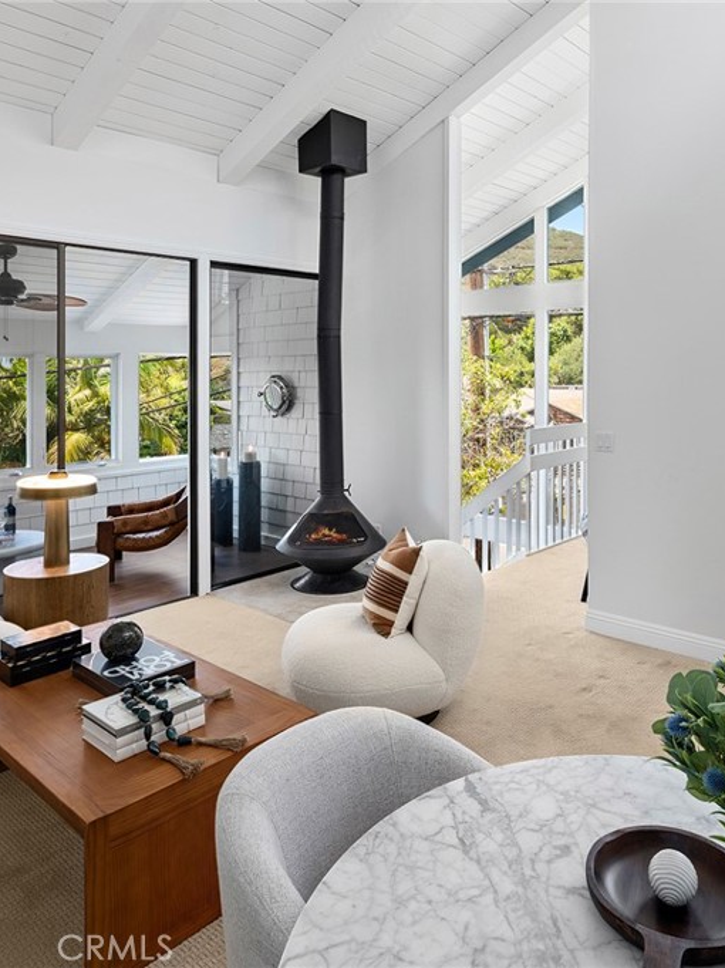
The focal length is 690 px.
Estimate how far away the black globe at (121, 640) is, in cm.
260.0
